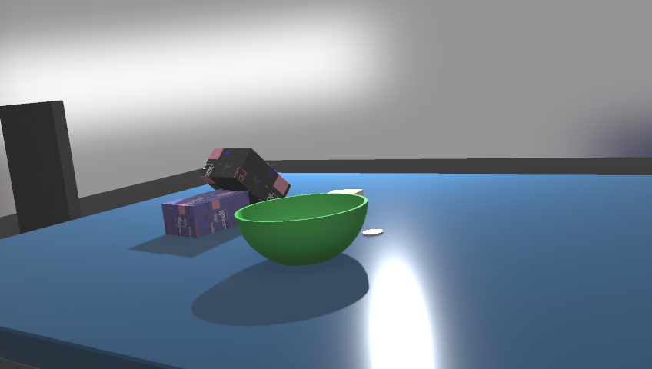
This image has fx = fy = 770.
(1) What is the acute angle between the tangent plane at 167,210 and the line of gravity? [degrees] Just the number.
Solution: 0
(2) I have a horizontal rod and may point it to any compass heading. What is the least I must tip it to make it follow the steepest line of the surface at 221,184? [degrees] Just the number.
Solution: 44
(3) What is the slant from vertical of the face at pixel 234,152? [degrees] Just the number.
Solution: 44
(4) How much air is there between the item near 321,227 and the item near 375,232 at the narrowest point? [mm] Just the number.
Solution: 41
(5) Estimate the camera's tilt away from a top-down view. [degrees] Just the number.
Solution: 81
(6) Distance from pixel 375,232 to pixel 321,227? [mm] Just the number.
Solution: 145
